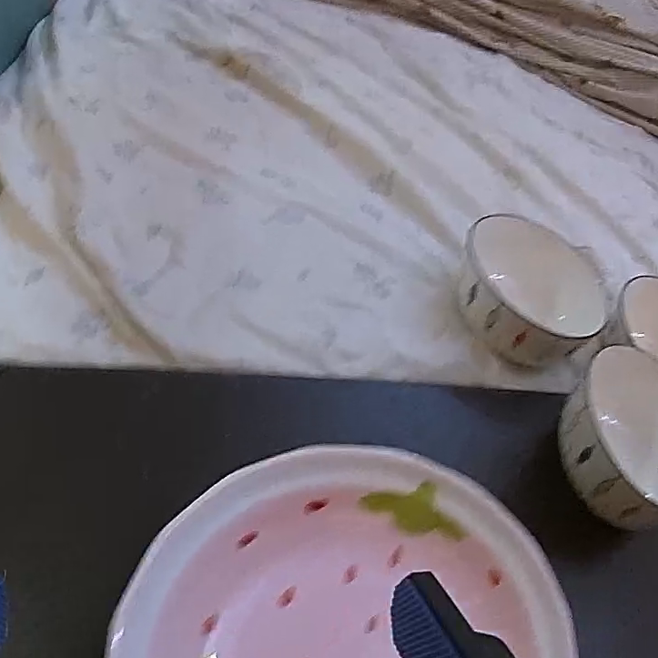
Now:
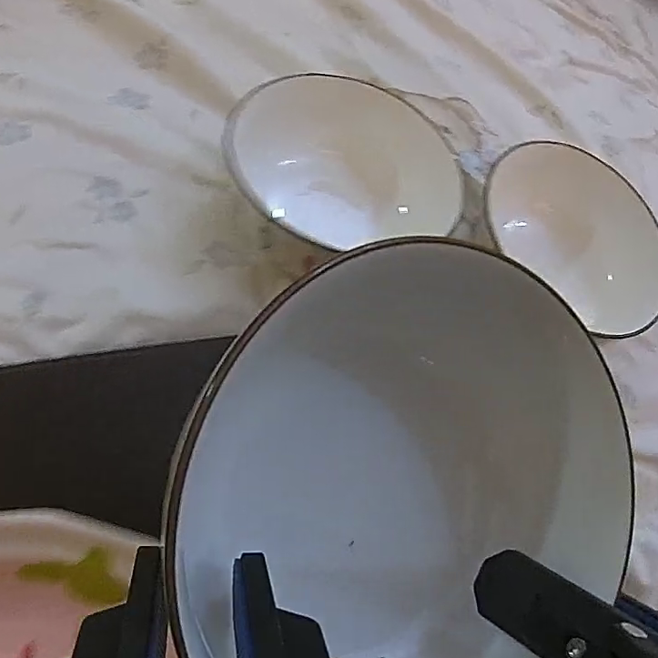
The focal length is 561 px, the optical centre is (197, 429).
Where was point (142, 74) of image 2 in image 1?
[377, 196]
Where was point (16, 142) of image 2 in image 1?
[293, 224]
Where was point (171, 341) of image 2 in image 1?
[427, 381]
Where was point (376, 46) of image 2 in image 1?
[531, 203]
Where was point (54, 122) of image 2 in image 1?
[319, 216]
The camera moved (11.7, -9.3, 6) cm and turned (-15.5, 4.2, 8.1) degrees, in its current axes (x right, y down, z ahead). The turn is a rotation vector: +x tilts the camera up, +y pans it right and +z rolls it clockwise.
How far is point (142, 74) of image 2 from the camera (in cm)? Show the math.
Same point in image 1: (377, 196)
Lens distortion: too large to triangulate
Depth by eye ≈ 29.2 cm
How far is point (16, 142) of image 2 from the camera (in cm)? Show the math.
Same point in image 1: (293, 224)
Lens distortion: too large to triangulate
Depth by eye ≈ 27.5 cm
